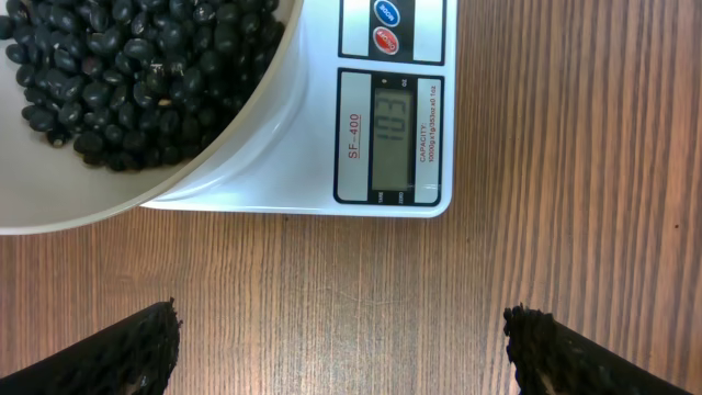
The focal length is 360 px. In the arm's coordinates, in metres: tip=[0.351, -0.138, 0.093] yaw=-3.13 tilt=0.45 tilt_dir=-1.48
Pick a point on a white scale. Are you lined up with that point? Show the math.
White scale: pixel (357, 160)
Where the gripper would land: (357, 258)
Offset right in the image ≈ 0.000 m
Offset up in the image ≈ 0.053 m
Image right, in the arm's axes = (cos(yaw), sin(yaw)) = (cos(-3.13), sin(-3.13)) = (-1.000, -0.012)
Image up, in the arm's axes = (-sin(yaw), cos(yaw)) = (0.012, -1.000)
Move = offset right × image right + offset up × image up = 0.000 × (-1.000, -0.012) + 0.053 × (0.012, -1.000) = (0.001, -0.053) m
New position = tip + move = (0.351, -0.138) + (0.001, -0.053) = (0.352, -0.191) m
Length of the move = √(0.001² + (-0.053)²) = 0.053 m
Lined up (within 0.02 m)? 0.053 ≥ 0.02, so no
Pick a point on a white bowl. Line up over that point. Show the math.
White bowl: pixel (59, 193)
Where the gripper would land: (357, 258)
Offset right in the image ≈ -0.110 m
Offset up in the image ≈ 0.034 m
Image right, in the arm's axes = (cos(yaw), sin(yaw)) = (cos(-3.13), sin(-3.13)) = (-1.000, -0.012)
Image up, in the arm's axes = (-sin(yaw), cos(yaw)) = (0.012, -1.000)
Move = offset right × image right + offset up × image up = -0.110 × (-1.000, -0.012) + 0.034 × (0.012, -1.000) = (0.110, -0.033) m
New position = tip + move = (0.351, -0.138) + (0.110, -0.033) = (0.461, -0.171) m
Length of the move = √(0.110² + (-0.033)²) = 0.115 m
Lined up already (within 0.02 m)? 0.115 ≥ 0.02, so no
